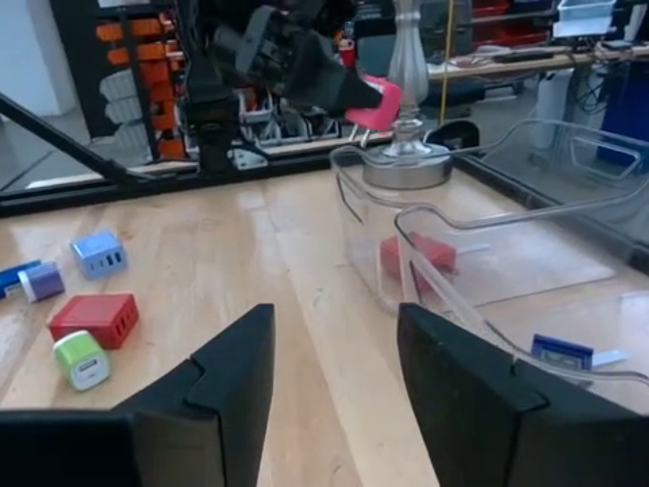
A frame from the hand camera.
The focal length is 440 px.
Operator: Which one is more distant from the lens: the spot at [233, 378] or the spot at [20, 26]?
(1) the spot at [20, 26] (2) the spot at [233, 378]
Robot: (1)
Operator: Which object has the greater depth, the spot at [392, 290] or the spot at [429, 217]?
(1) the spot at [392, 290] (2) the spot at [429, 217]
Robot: (1)
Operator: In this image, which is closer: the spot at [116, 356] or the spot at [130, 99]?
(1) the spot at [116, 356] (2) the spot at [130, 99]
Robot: (1)
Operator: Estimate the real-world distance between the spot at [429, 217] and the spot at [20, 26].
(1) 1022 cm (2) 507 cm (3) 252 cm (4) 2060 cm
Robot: (2)
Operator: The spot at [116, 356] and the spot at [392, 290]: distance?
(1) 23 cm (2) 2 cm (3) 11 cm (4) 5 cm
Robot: (1)
